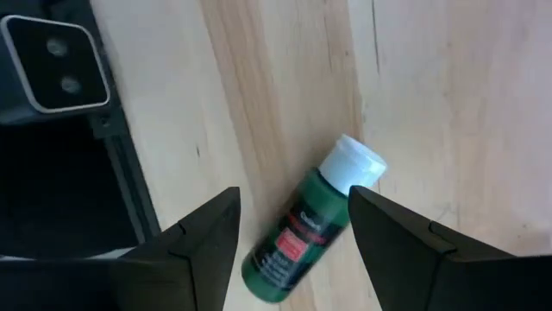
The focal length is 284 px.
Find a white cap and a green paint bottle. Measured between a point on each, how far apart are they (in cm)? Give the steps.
White cap: pixel (354, 164), depth ≈ 13.0 cm
Green paint bottle: pixel (297, 233), depth ≈ 14.0 cm
Difference across the image ≈ 4.3 cm
Depth difference = 14.0 - 13.0 = 1.0 cm
Distance = √(difference across the image² + depth difference²) = √(4.3² + 1.0²) = 4.4 cm
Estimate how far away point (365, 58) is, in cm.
14.3
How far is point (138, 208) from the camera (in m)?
0.19
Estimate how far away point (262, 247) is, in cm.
15.3
